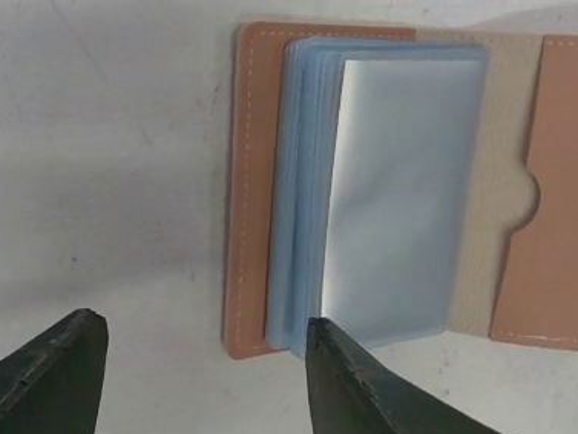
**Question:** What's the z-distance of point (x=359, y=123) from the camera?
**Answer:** 19.1 centimetres

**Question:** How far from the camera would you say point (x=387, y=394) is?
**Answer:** 9.7 centimetres

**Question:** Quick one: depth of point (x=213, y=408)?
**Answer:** 22.2 centimetres

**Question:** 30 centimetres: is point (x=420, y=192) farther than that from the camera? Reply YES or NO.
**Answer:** NO

